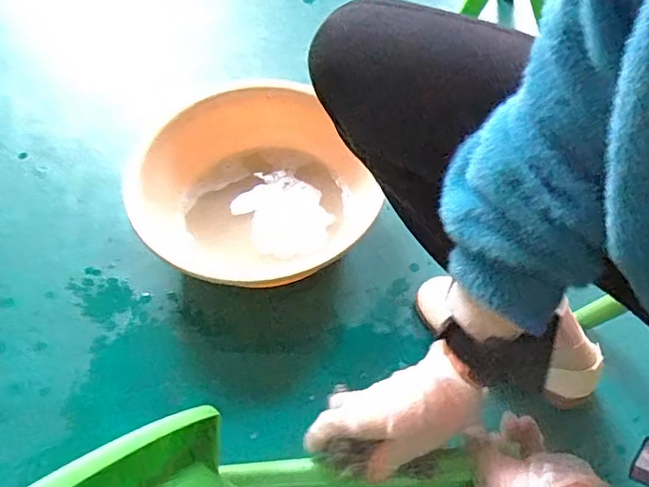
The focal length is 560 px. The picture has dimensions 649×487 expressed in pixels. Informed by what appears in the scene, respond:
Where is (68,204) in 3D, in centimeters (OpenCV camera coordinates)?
(-39.0, -5.9, 87.6)

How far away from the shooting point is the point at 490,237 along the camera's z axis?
1.177 ft

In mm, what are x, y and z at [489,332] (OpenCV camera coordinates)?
(116, 62, 387)

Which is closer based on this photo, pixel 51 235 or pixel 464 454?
pixel 464 454

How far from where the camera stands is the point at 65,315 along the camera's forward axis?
2.518ft

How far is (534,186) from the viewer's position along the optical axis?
33.9 centimetres

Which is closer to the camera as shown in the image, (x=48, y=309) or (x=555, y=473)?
(x=555, y=473)

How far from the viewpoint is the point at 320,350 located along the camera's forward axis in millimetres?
771

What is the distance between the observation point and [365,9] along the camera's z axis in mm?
504

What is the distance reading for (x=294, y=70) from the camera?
1.084m

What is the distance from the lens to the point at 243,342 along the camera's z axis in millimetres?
770

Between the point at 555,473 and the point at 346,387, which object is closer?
the point at 555,473

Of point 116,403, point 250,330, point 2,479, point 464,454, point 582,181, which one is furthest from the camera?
point 250,330

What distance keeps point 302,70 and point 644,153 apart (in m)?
0.901

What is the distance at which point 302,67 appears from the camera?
1088 millimetres

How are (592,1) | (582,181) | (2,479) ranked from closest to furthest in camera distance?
(592,1) < (582,181) < (2,479)

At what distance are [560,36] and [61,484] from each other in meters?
0.377

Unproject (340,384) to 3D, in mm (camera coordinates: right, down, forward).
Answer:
(22, 189, 747)

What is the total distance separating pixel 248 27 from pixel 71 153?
43.1cm

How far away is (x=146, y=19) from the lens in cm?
163.9

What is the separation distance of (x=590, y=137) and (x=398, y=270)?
51.2 centimetres

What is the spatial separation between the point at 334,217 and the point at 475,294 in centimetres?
48.7

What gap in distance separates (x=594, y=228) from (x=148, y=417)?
577mm
